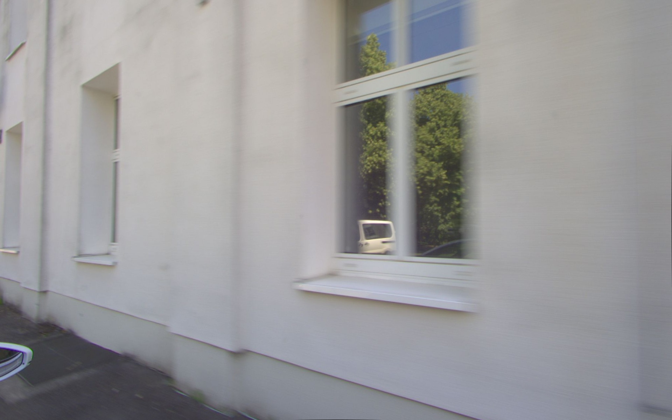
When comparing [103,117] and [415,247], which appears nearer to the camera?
[415,247]

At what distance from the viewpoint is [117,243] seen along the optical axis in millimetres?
4830

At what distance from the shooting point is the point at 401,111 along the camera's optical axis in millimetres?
2422

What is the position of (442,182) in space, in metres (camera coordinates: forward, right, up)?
(6.59, 2.04, 0.62)

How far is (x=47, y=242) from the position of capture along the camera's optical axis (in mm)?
5259

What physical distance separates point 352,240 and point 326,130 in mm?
947

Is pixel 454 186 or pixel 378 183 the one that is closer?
pixel 454 186

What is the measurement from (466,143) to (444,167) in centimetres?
72

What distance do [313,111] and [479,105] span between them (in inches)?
44.4

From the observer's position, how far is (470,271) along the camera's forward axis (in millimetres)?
4599

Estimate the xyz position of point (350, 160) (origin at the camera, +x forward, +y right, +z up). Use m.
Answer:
(3.01, 0.12, 0.47)

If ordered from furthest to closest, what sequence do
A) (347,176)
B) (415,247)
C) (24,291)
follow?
(24,291)
(347,176)
(415,247)

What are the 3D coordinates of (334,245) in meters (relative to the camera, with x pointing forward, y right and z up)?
(2.70, -0.02, -0.22)

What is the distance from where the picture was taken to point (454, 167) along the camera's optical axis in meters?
6.47

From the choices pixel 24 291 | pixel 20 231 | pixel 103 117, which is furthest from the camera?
pixel 20 231

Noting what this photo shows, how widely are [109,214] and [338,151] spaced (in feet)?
13.0

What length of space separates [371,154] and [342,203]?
176 inches

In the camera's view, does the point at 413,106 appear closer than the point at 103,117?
Yes

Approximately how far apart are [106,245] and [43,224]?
1258 mm

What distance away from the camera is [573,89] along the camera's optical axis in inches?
60.3

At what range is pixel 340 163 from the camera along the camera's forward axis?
272 cm

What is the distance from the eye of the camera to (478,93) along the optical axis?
1.98 m

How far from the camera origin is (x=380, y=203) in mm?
7299
